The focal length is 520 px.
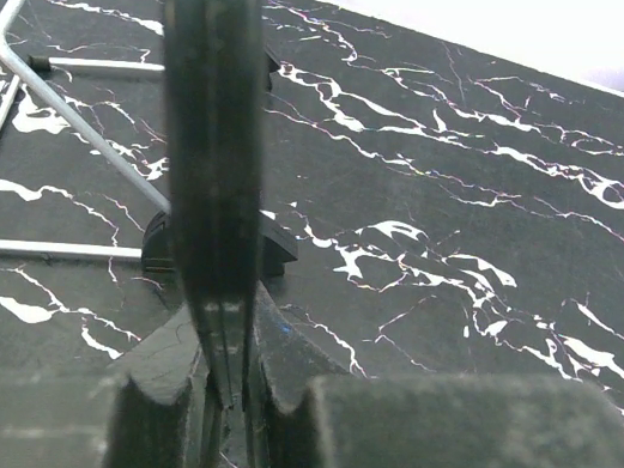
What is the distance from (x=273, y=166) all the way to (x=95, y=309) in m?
0.133

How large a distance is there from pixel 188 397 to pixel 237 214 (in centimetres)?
2.8

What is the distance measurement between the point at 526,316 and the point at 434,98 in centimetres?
17.3

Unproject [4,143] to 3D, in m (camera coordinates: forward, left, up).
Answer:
(0.272, 0.176, 0.052)

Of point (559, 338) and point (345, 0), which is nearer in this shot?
point (559, 338)

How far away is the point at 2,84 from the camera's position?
0.988 ft

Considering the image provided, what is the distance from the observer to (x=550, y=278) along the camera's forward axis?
298 millimetres

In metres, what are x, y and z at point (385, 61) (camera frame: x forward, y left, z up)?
(0.399, -0.054, 0.130)

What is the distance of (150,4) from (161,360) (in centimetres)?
38.0

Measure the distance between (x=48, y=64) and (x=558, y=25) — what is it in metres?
0.406

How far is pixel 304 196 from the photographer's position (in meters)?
0.296

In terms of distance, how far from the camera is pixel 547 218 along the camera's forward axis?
1.074 feet

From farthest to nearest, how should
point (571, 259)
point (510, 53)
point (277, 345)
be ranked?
point (510, 53), point (571, 259), point (277, 345)

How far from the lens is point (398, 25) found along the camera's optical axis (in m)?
0.434

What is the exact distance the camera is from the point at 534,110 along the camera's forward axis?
396 mm

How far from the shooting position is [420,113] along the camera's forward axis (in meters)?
0.367

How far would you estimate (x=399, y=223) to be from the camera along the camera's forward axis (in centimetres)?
29.9

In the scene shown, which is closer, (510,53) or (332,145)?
(332,145)

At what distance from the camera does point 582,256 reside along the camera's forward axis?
1.028ft

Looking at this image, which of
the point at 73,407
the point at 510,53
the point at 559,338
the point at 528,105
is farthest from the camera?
the point at 510,53

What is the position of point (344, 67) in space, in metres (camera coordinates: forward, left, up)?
(0.384, -0.022, 0.122)

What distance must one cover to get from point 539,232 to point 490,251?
3.8 cm

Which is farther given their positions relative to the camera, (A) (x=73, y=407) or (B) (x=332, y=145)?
(B) (x=332, y=145)
